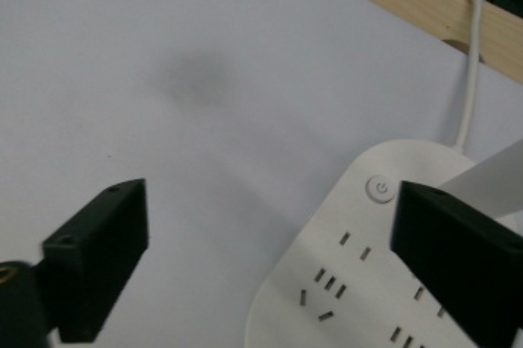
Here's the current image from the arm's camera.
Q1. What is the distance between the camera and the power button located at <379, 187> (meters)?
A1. Roughly 0.181 m from the viewpoint.

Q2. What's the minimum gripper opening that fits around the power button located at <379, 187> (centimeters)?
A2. The power button located at <379, 187>: about 1.6 cm.

